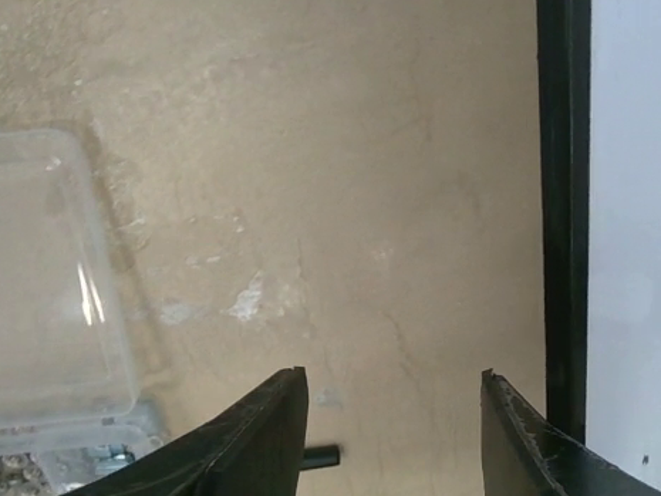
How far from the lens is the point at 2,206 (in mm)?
301

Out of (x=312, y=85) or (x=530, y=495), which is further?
(x=312, y=85)

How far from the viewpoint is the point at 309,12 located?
25.8cm

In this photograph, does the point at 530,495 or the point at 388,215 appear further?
the point at 388,215

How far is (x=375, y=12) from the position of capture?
256mm

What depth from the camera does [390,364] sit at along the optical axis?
322 mm

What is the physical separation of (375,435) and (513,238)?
0.455ft

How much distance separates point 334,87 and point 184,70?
0.207ft

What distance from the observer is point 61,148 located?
11.35 inches

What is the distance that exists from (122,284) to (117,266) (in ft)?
0.033

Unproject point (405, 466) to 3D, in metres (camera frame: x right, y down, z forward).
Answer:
(0.045, 0.129, 0.350)

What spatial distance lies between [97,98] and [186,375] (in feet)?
0.468

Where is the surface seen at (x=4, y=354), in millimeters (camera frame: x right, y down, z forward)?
(-162, 55, 332)

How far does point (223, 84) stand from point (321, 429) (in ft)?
0.619

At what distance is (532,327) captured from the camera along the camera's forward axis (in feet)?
1.010

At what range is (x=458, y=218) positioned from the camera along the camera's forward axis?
0.942ft

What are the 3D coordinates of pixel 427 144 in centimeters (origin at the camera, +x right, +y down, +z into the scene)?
(4.4, -4.7, 27.5)

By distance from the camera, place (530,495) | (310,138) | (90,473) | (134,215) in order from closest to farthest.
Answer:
(530,495)
(310,138)
(134,215)
(90,473)

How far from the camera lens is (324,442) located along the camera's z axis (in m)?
0.345

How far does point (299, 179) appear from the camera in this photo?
0.286 meters

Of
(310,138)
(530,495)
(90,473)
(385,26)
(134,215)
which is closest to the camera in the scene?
(530,495)

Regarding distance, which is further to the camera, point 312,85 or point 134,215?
point 134,215
